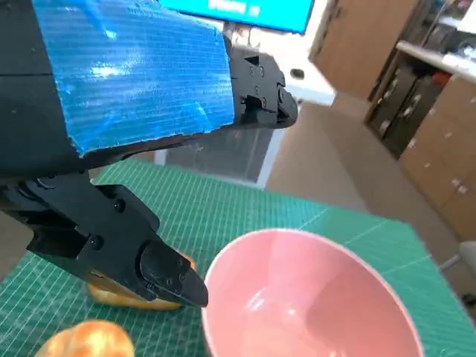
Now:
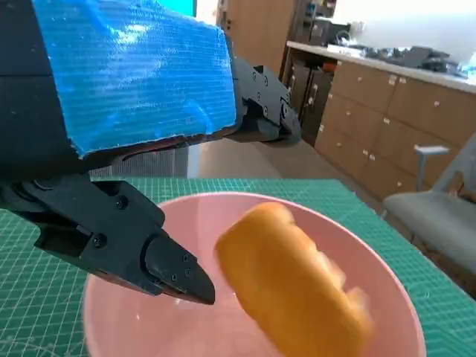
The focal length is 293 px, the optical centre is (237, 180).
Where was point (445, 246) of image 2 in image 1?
out of view
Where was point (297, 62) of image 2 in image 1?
[403, 66]
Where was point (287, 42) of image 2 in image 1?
[398, 42]
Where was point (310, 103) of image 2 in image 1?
[406, 114]
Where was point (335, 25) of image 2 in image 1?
[460, 32]
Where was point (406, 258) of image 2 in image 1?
[456, 325]
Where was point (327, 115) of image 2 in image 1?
[422, 132]
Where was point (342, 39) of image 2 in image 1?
[465, 49]
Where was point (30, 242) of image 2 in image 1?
hidden
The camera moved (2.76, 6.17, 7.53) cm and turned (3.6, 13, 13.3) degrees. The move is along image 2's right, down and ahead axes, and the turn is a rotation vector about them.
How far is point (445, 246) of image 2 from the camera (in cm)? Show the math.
Match in image 1: out of view, so can't triangulate
Estimated depth ≈ 97.9 cm
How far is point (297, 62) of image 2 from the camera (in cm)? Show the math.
Match in image 1: (403, 66)
Lens distortion: small
With the camera's turn undone = (403, 66) rotated by (-3.6, -13, -13.3) degrees = (297, 71)
Parallax in y = 71 - 62 = 9 px, too small to triangulate
Estimated depth ≈ 303.0 cm
